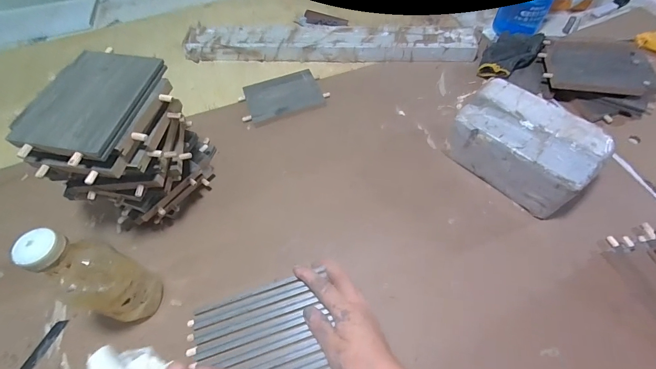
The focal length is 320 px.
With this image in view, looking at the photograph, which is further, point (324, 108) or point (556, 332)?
point (324, 108)

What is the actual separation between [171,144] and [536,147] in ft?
1.737

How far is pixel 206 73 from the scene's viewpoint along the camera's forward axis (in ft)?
2.462

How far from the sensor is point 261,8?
2.872 ft

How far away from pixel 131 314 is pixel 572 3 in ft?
3.727

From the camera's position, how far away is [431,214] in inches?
20.61

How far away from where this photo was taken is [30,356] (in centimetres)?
45.1

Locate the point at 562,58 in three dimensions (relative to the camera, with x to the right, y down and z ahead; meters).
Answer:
(0.468, -0.253, 0.639)

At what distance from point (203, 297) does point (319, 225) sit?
207 millimetres

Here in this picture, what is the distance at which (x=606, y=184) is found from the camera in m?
0.537

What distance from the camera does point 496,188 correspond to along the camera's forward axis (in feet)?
1.781

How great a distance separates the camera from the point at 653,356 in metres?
0.411

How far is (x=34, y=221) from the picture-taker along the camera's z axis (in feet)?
1.832

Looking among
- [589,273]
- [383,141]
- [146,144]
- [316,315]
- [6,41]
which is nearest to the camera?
[316,315]

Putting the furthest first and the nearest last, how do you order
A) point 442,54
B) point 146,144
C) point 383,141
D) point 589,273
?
point 442,54 → point 383,141 → point 589,273 → point 146,144

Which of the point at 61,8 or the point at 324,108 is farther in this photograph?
the point at 61,8

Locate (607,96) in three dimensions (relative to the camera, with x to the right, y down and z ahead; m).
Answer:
(0.549, -0.172, 0.628)

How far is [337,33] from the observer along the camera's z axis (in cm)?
74.2

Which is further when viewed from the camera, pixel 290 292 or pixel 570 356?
pixel 570 356

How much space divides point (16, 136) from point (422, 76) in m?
0.680

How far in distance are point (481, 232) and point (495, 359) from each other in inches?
6.95

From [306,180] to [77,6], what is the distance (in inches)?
37.60

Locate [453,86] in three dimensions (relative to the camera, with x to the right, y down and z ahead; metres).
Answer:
(0.269, -0.209, 0.683)
